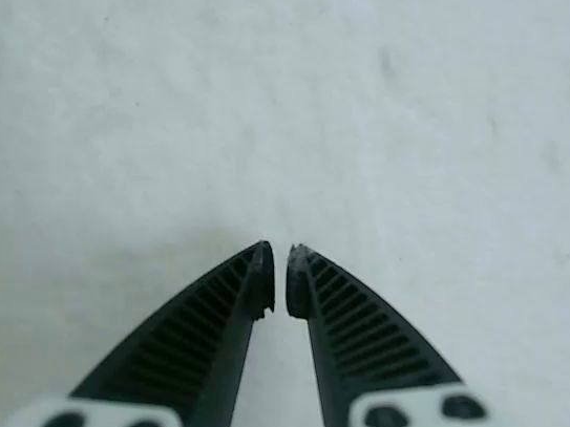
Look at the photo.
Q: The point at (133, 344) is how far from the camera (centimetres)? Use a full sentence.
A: From where the picture was taken, the point at (133, 344) is about 9.7 centimetres away.
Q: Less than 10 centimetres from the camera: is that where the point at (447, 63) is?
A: no
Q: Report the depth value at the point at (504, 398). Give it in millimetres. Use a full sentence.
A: The range from the camera to the point at (504, 398) is 176 millimetres.
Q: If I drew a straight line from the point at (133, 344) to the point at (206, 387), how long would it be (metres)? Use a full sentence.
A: The vector from the point at (133, 344) to the point at (206, 387) has a length of 0.018 metres.
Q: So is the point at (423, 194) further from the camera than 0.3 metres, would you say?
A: no
